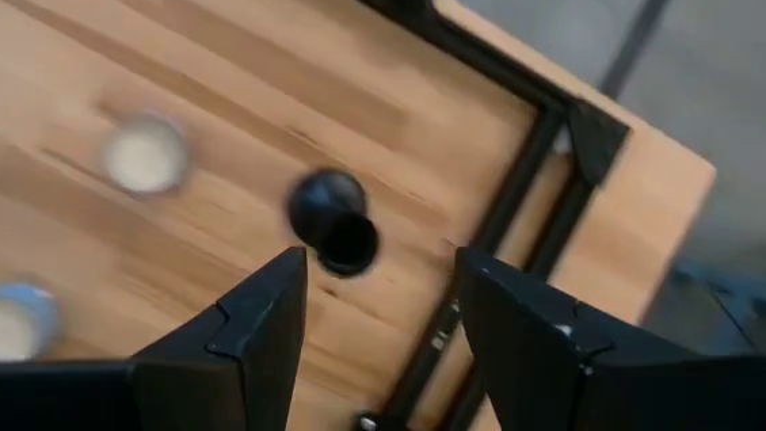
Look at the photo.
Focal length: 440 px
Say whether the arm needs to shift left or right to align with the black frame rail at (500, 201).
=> right
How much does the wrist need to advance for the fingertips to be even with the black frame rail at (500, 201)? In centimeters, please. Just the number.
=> 26.5
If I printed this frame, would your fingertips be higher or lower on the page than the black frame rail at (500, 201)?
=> lower
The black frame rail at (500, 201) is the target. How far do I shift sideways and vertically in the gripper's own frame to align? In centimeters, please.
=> 12.5 right / 9.4 down
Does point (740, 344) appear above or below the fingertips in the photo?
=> below
